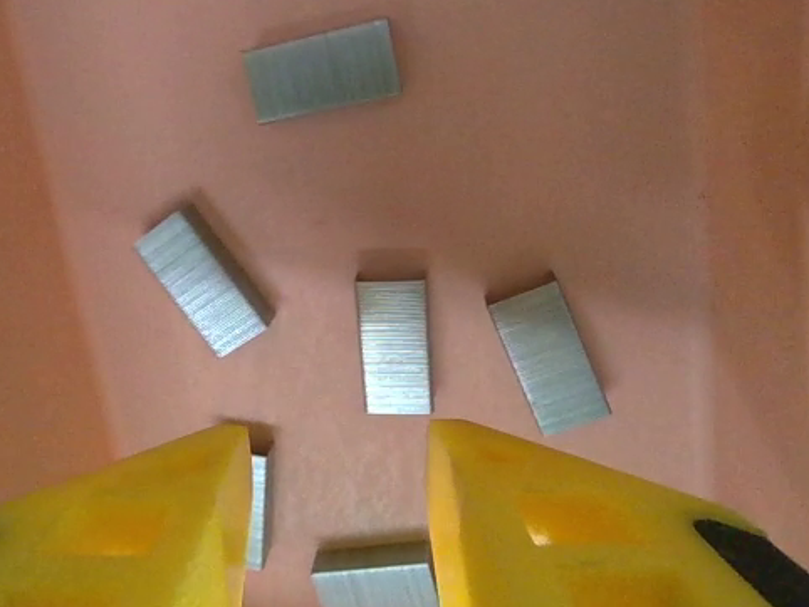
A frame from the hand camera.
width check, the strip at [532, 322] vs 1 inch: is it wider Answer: no
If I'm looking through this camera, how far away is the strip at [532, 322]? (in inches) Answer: 4.5 inches
